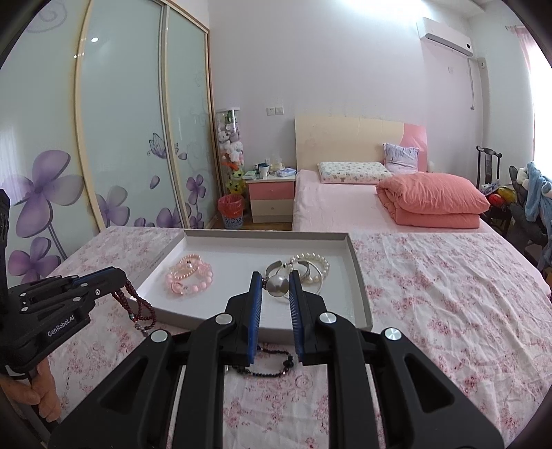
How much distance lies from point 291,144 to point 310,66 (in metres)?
0.899

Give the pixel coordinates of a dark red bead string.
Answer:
[140, 309]

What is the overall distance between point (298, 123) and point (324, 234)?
1.891 metres

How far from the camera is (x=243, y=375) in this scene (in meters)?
0.178

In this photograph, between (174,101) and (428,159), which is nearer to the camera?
(174,101)

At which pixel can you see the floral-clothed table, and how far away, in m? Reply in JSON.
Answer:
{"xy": [449, 294], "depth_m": 0.230}

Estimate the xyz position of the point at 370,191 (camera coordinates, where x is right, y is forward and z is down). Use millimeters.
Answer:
(738, 1531, -258)

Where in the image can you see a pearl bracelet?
[311, 268]

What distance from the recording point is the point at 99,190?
0.809m

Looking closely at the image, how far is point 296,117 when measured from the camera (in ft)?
6.383

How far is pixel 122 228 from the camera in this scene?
1.748ft

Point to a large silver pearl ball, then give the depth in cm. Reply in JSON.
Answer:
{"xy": [278, 286], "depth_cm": 12.3}

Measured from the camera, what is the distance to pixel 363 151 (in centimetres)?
196.3

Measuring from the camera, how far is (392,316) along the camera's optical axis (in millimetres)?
227

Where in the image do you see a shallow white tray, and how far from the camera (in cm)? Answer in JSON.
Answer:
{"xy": [359, 276], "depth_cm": 26.9}

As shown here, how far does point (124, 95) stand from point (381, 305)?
4.913 ft

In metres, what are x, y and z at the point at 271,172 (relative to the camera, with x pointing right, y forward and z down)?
(-0.040, 2.075, -0.517)

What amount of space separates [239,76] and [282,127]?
29.69 inches

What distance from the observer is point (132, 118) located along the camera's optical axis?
0.983 metres

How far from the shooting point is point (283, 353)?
0.201m

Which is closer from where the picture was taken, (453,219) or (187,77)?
(453,219)

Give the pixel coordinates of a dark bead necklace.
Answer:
(273, 370)

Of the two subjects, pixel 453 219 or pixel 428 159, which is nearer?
pixel 453 219
